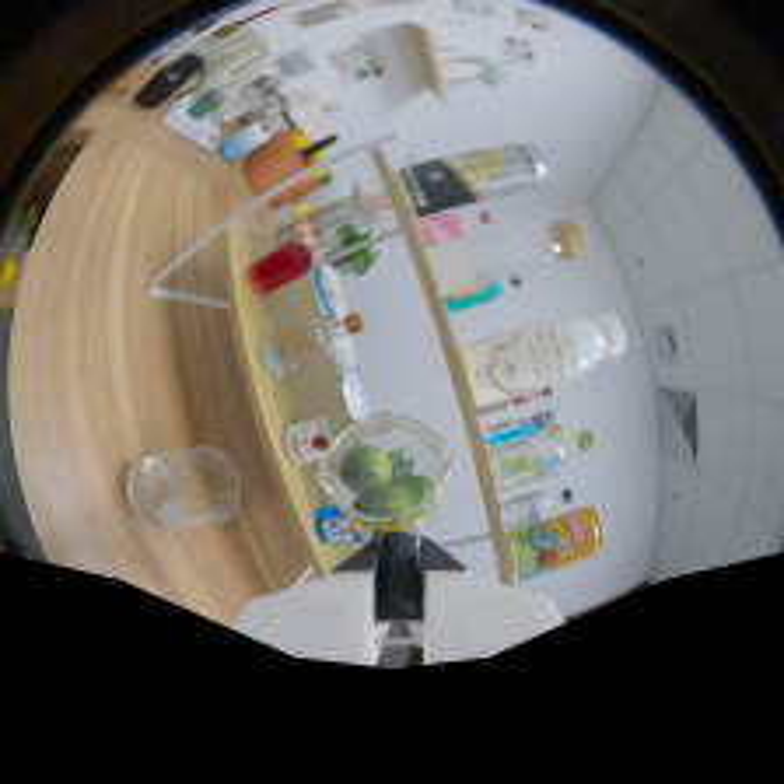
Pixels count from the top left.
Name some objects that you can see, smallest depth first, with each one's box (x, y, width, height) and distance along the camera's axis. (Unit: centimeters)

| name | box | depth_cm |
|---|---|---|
| white bottle | [462, 312, 164, 94] | 21.3 |
| wooden shelf | [371, 150, 143, 434] | 21.3 |
| clear plastic bottle | [399, 144, 151, 73] | 21.6 |
| orange can | [508, 508, 94, 73] | 21.6 |
| clear plastic bottle | [490, 424, 77, 70] | 22.6 |
| clear plastic bottle | [262, 312, 102, 62] | 25.5 |
| clear plastic bottle | [500, 490, 56, 42] | 32.0 |
| wooden shelf | [228, 224, 132, 350] | 36.0 |

